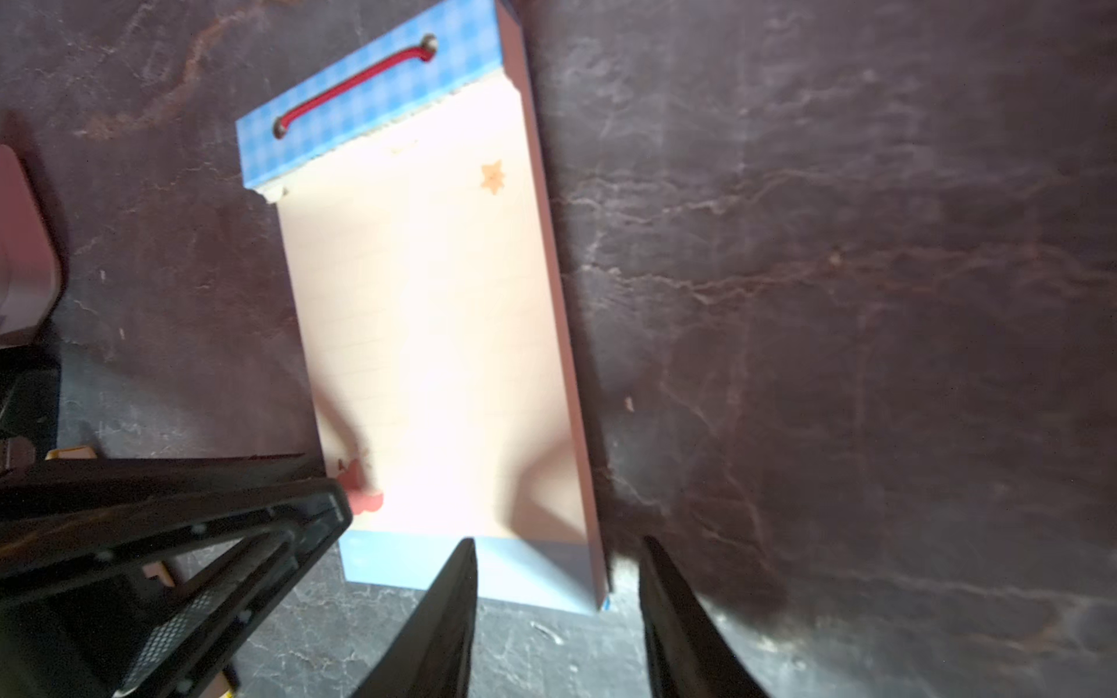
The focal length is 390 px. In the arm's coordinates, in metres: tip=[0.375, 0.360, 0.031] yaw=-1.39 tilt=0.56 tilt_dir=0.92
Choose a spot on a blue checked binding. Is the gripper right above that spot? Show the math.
Blue checked binding: pixel (416, 83)
Where the gripper would land: (564, 548)
Gap right in the image: about -0.033 m
Gap up in the image: about 0.109 m
Image right, in the arm's axes = (cos(yaw), sin(yaw)) = (cos(-1.39), sin(-1.39)) = (0.180, -0.984)
Image up, in the arm's axes = (-sin(yaw), cos(yaw)) = (0.984, 0.180)
Move = gap right * image right + gap up * image up = -0.033 * (0.180, -0.984) + 0.109 * (0.984, 0.180) = (0.101, 0.052) m
Goal = tip + move = (0.375, 0.360) + (0.101, 0.052) = (0.476, 0.412) m
Length of the move = sqrt(0.101^2 + 0.052^2) = 0.114 m
Lined up (within 0.02 m)? 0.114 >= 0.02, so no
